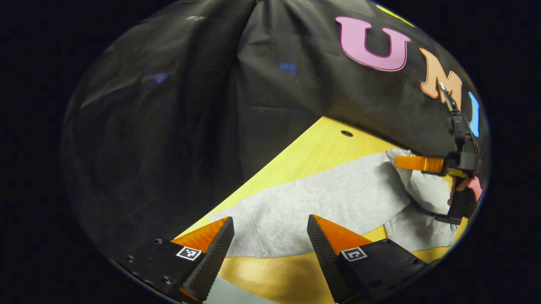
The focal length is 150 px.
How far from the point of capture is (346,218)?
0.612 feet

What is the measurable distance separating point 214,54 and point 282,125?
0.44 m

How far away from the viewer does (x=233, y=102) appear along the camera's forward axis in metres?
0.57

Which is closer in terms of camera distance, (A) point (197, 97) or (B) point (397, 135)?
(A) point (197, 97)

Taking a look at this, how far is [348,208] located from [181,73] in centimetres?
50.9

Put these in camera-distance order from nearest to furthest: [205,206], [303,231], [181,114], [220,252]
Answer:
[220,252], [303,231], [181,114], [205,206]

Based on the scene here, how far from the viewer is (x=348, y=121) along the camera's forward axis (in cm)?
57.1

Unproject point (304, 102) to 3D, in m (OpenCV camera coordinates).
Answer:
(0.145, -0.240, 0.580)

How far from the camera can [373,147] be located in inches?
16.51

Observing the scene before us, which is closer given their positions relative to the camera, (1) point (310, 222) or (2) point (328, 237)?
(2) point (328, 237)

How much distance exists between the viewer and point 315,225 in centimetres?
11.9

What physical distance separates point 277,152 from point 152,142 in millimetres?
546

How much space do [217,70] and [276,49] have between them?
26.3 cm

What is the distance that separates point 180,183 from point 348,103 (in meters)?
0.73

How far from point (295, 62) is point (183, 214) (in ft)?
2.64

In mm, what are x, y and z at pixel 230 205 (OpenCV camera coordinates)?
(-63, 95, 208)

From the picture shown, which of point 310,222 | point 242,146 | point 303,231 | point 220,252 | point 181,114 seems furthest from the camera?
point 242,146

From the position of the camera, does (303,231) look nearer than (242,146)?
Yes

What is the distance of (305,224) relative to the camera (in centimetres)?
18.2

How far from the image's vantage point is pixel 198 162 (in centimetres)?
47.7

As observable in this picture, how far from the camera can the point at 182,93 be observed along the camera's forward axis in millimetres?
318

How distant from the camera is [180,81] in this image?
28.9 cm

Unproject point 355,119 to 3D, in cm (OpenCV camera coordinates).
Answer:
(36.7, -16.6, 54.3)
